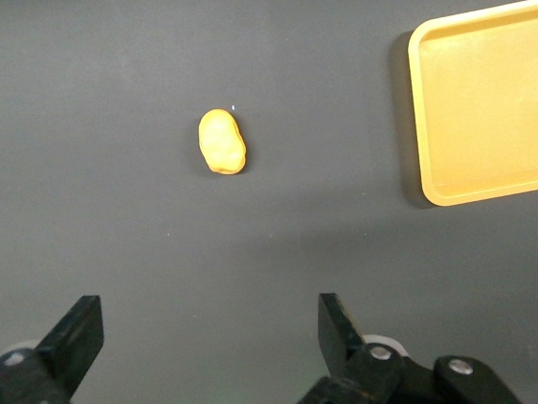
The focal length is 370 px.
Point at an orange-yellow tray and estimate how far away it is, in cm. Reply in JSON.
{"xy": [473, 59], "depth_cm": 53.0}
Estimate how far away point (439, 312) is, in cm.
60.2
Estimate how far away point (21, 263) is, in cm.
59.5
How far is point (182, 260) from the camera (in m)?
0.591
